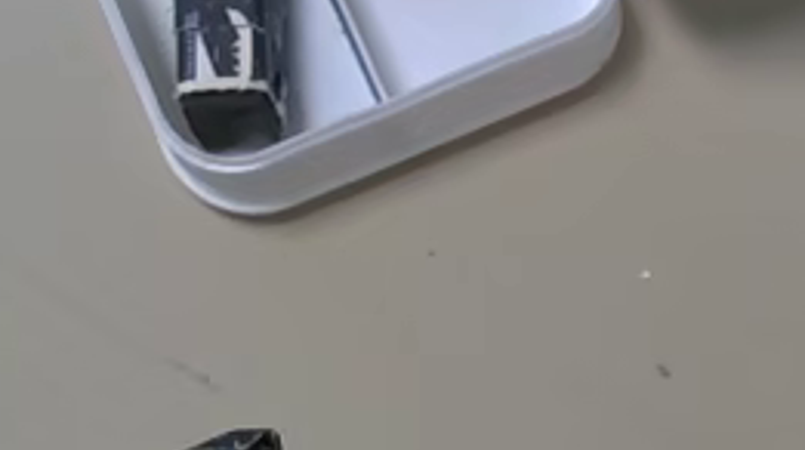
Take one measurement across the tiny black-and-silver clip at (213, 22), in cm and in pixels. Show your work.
Physical size ≈ 1.7 cm
Opposite edges: (173, 25), (271, 20)
Size in pixels = sqrt((271 - 173)^2 + (25 - 20)^2) = 98 px
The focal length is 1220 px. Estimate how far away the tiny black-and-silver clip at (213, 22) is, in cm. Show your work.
Distance from the camera = focal length * physical size / size in pixels = 1220 * 1.7 / 98 = 21.2 cm
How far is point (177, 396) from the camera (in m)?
0.205
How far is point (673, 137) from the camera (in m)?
0.219
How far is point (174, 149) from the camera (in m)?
0.206
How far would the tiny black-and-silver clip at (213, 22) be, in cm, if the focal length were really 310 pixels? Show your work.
Distance from the camera = focal length * physical size / size in pixels = 310 * 1.7 / 98 = 5.4 cm
